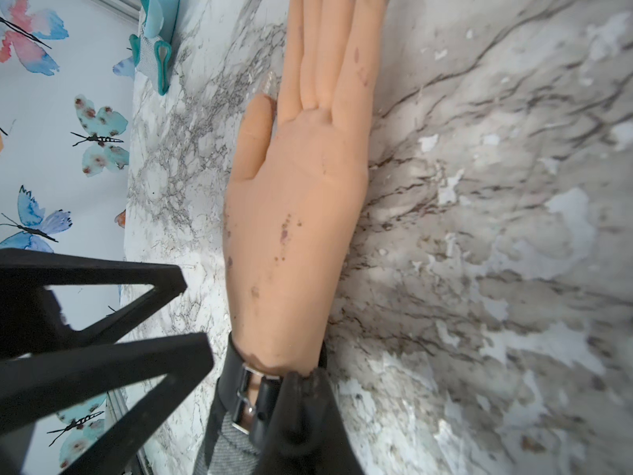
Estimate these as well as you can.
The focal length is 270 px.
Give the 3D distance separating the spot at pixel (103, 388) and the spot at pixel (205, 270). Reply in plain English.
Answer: Measured point to point, the spot at pixel (103, 388) and the spot at pixel (205, 270) are 17.5 centimetres apart.
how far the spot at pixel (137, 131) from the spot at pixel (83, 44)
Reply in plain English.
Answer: Going straight from the spot at pixel (137, 131) to the spot at pixel (83, 44) covers 22.7 centimetres.
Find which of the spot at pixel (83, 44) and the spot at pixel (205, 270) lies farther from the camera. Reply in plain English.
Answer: Of the spot at pixel (83, 44) and the spot at pixel (205, 270), the one with the larger depth is the spot at pixel (83, 44).
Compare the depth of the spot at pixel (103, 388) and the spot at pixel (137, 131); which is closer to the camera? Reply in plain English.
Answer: In the depth comparison of the spot at pixel (103, 388) and the spot at pixel (137, 131), the closer one is the spot at pixel (103, 388).
